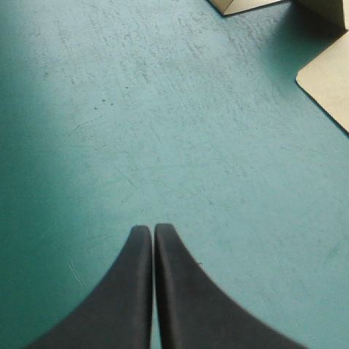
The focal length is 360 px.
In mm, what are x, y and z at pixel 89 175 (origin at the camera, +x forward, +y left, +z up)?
(307, 74, 0)

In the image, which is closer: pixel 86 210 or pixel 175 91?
pixel 86 210

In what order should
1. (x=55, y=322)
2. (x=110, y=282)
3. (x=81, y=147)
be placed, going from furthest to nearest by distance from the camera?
1. (x=81, y=147)
2. (x=55, y=322)
3. (x=110, y=282)

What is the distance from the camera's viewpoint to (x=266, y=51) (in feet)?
1.36

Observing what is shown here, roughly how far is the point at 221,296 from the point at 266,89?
331mm

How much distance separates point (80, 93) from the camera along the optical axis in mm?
366

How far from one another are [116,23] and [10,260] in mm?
313

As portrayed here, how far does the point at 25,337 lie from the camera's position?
0.23 m

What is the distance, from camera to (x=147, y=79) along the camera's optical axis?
14.99 inches

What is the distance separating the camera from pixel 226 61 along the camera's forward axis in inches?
15.84

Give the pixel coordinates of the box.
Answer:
(348, 87)

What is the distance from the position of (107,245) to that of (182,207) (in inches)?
2.59

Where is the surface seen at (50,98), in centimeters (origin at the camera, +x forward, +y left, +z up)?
(35.9, 12.8, 7.8)

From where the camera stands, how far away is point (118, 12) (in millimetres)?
454

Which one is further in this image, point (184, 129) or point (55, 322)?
point (184, 129)

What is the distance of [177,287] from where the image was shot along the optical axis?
81 mm

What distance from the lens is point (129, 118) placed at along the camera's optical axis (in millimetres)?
347

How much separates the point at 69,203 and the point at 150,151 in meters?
0.09
